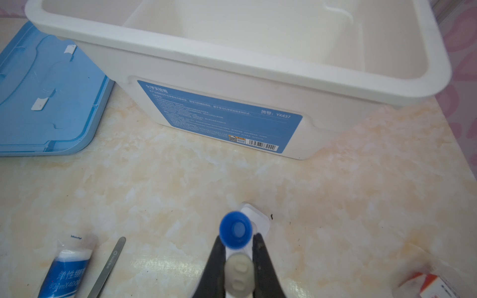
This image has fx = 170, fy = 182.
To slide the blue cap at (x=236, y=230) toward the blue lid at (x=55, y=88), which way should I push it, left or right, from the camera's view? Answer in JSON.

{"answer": "left"}

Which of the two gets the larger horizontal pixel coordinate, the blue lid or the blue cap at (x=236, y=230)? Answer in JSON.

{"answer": "the blue cap"}

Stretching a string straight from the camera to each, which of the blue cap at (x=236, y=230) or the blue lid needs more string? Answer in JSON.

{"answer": "the blue lid"}

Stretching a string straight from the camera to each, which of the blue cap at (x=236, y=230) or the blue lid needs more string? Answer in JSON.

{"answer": "the blue lid"}

